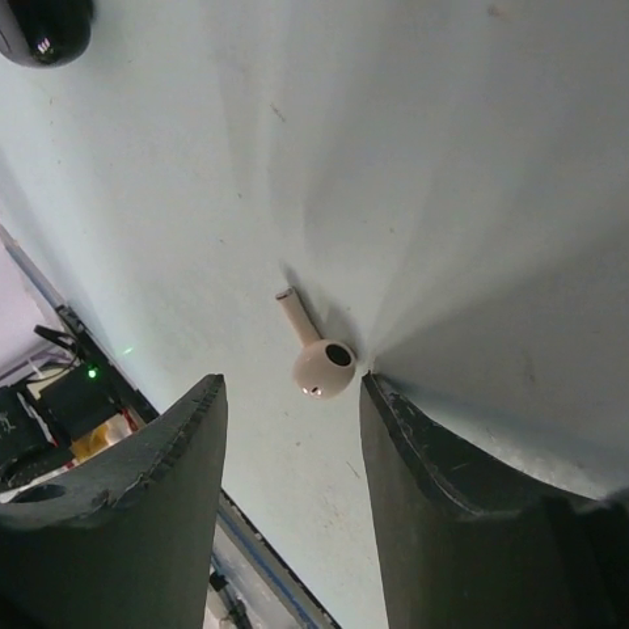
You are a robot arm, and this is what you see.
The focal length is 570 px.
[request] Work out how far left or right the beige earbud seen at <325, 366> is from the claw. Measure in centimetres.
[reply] 0.8 cm right
